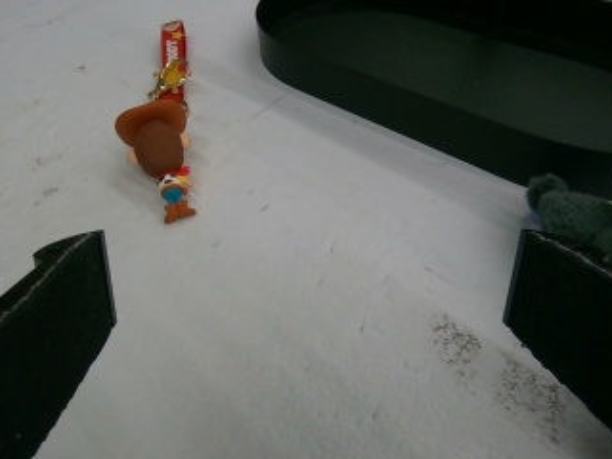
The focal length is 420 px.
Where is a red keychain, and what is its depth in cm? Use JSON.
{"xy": [150, 127], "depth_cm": 22.2}
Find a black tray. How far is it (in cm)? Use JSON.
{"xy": [521, 83], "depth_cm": 26.6}
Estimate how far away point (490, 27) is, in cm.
30.7
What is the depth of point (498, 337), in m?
0.16
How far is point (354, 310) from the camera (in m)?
0.17
